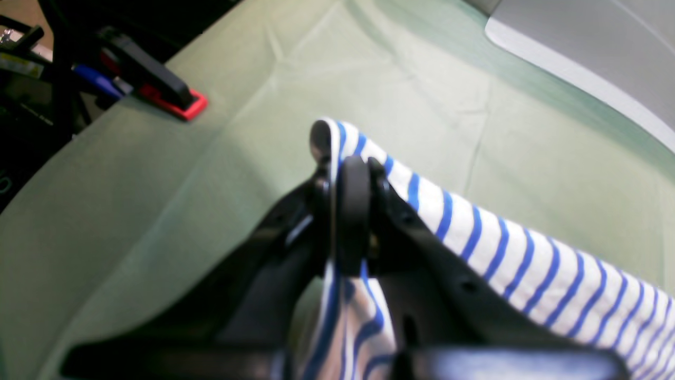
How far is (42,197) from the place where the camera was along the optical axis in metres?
0.226

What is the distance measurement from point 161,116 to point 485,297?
31.5 centimetres

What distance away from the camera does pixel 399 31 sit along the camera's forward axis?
411 millimetres

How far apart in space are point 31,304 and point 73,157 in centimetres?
12.1

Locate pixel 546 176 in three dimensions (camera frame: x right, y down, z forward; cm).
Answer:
(24.2, -2.0, 34.0)

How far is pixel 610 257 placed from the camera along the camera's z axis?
11.93 inches

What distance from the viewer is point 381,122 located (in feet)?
1.077

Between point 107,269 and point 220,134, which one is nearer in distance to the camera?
point 107,269

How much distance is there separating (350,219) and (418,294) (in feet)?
0.118

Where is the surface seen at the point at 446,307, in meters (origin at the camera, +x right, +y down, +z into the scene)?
(0.022, 0.024, 0.060)

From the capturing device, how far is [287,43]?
35.6 cm

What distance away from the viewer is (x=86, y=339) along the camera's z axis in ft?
0.629

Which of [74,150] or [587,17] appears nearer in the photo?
[74,150]

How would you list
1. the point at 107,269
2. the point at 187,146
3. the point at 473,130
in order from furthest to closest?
the point at 473,130, the point at 187,146, the point at 107,269

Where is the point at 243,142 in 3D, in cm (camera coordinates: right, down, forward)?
(-9.8, -5.0, 28.2)

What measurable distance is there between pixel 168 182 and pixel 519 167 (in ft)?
1.222

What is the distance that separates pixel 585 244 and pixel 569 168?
0.101 m

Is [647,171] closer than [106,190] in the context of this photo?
No

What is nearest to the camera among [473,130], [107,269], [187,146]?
[107,269]

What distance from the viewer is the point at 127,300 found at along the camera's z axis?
0.677 ft

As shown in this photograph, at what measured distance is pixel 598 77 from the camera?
16.99 inches

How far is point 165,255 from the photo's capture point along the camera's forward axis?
22.4 cm

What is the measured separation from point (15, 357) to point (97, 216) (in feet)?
0.335
